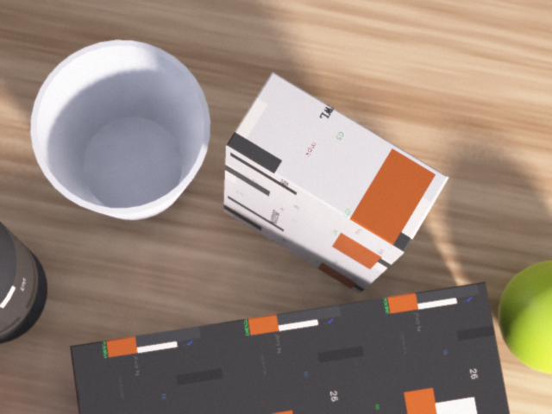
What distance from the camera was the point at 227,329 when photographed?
65.7 cm

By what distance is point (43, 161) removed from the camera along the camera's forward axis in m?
0.632

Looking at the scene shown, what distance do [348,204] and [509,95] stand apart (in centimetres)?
23.1

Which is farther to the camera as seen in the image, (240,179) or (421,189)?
(240,179)

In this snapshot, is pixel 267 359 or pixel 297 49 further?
pixel 297 49

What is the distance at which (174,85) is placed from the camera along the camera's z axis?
668mm

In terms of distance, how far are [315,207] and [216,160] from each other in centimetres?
17.3

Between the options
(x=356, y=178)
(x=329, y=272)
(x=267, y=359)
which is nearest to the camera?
(x=356, y=178)

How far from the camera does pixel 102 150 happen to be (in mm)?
731

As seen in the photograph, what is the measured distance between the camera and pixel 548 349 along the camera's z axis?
67.8 cm

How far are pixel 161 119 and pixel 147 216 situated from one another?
0.058 meters

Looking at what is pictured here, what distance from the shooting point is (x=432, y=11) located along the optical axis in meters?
0.758

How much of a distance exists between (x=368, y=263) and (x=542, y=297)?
0.363 feet

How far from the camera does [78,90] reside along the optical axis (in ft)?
2.208

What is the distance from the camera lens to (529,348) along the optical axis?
68.3 cm

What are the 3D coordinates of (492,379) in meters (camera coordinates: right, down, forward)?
(0.111, 0.088, 0.659)

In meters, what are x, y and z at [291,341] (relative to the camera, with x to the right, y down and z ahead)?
(0.008, 0.069, 0.658)
